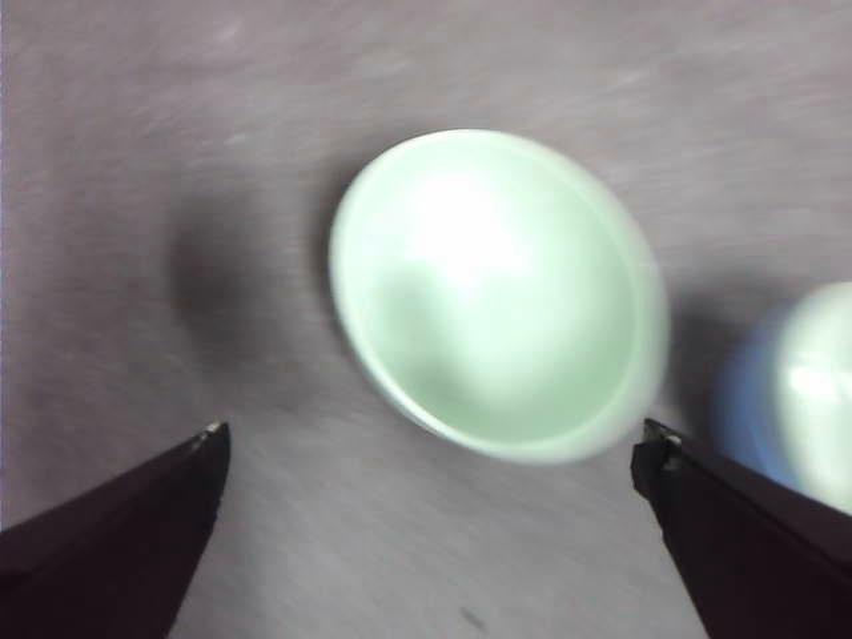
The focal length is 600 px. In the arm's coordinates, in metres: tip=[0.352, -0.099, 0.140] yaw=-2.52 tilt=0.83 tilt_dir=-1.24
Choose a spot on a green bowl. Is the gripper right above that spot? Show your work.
Green bowl: at (498, 289)
Going straight down, the gripper lands at: (339, 512)
Offset right in the image ≈ 0.070 m
Offset up in the image ≈ 0.107 m
Image right, in the arm's axes = (cos(yaw), sin(yaw)) = (cos(-2.52), sin(-2.52)) = (-0.813, -0.582)
Image up, in the arm's axes = (-sin(yaw), cos(yaw)) = (0.582, -0.813)
Move = offset right × image right + offset up × image up = 0.070 × (-0.813, -0.582) + 0.107 × (0.582, -0.813) = (0.005, -0.128) m
Target = tip + move = (0.352, -0.099) + (0.005, -0.128) = (0.357, -0.227) m
Distance to move = √(0.005² + (-0.128)²) = 0.128 m
Lined up (within 0.02 m)? 0.128 ≥ 0.02, so no
